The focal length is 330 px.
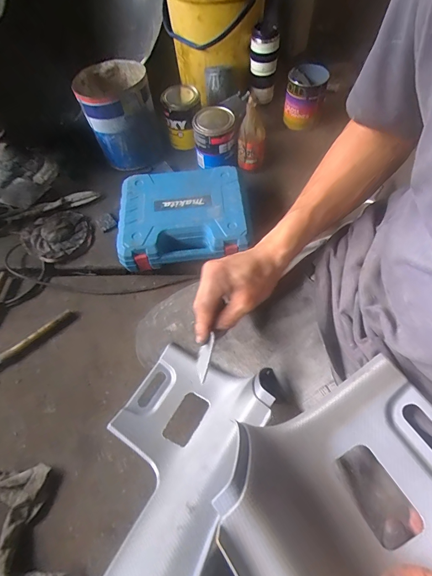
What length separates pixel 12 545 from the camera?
0.48 metres

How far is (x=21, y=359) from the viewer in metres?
0.64

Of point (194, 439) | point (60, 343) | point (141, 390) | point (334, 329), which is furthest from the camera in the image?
point (60, 343)

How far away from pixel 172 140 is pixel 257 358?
2.239ft

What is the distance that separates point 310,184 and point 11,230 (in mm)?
734

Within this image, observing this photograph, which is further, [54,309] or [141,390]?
[54,309]

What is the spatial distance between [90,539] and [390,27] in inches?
28.49

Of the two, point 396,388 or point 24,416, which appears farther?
point 24,416

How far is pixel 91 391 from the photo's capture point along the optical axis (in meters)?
0.61

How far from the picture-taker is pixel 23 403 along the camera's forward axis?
60.3 centimetres

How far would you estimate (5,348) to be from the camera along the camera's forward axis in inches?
25.35

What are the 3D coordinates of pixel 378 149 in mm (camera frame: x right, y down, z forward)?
(184, -157, 373)

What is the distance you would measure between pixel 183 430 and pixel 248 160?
2.114 feet

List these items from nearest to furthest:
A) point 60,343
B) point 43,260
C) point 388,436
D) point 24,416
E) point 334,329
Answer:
point 388,436 < point 334,329 < point 24,416 < point 60,343 < point 43,260

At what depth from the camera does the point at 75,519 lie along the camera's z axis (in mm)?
511

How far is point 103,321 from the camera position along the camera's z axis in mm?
670

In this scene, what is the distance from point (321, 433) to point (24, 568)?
491mm

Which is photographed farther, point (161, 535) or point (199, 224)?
point (199, 224)

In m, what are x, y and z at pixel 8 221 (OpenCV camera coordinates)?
(-0.505, -0.161, 0.802)

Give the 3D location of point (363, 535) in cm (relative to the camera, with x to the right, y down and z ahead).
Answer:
(12.1, 20.4, 27.1)

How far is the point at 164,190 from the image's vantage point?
0.73 m

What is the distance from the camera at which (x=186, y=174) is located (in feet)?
2.45

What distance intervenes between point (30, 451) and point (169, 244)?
44.4cm
